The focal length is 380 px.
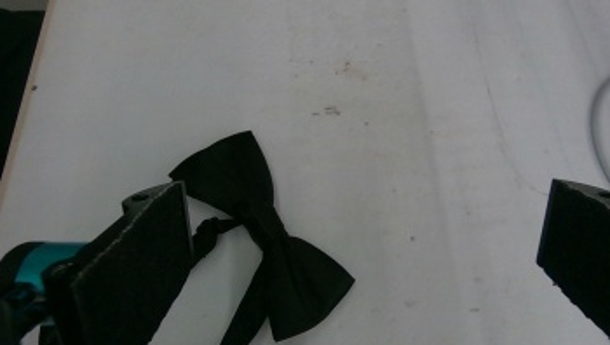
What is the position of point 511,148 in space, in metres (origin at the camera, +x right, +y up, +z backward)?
(0.123, 0.014, -0.218)

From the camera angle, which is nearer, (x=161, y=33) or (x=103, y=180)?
(x=103, y=180)

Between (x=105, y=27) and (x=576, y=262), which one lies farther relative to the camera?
(x=105, y=27)

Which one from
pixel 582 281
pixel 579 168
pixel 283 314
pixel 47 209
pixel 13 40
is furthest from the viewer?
pixel 13 40

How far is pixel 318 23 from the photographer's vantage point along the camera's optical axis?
245mm

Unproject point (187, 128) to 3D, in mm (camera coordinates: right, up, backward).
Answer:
(-64, 24, -211)

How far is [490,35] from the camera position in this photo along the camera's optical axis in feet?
0.826

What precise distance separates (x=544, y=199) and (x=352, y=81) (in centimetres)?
13.0

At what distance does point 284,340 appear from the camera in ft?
0.560

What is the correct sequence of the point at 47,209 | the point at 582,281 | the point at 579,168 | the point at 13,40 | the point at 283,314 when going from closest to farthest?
the point at 582,281 → the point at 283,314 → the point at 47,209 → the point at 579,168 → the point at 13,40

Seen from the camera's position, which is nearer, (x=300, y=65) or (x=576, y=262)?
(x=576, y=262)

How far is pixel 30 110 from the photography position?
209 millimetres

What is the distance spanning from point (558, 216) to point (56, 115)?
0.232 metres

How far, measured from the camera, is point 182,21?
238mm

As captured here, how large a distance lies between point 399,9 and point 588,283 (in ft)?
0.741

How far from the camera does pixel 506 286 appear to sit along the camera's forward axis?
0.611ft

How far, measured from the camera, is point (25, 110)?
0.685 ft

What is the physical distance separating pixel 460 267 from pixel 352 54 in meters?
0.141

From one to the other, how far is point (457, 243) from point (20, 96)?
10.16 inches

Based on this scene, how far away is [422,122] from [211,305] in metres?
0.152

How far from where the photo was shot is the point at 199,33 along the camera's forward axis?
0.235 meters

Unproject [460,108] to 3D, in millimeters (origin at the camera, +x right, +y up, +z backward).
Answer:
(96, 39, -227)

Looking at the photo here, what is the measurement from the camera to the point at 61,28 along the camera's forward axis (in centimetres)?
23.0
